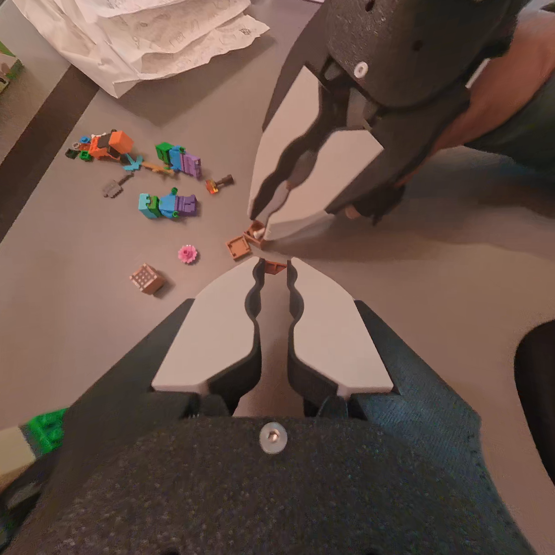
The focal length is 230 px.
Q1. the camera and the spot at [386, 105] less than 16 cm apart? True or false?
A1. true

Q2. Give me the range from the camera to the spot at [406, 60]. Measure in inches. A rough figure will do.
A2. 4 in

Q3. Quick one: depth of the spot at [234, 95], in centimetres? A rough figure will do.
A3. 24 cm

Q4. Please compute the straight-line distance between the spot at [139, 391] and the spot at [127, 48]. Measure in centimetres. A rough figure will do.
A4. 32 cm

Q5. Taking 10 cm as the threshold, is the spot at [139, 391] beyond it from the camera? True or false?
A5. false

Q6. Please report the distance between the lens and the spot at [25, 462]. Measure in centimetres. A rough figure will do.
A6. 9 cm

